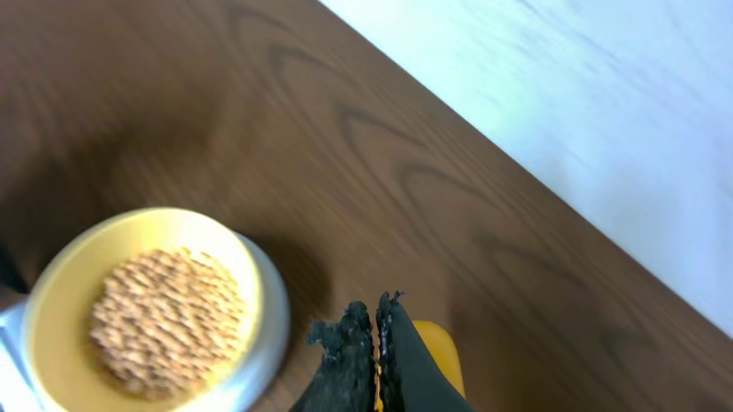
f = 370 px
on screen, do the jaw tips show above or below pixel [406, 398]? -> above
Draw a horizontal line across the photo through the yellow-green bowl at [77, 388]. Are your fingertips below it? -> no
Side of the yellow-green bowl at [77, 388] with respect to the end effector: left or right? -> left
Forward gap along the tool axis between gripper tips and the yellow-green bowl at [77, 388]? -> 6.4 centimetres
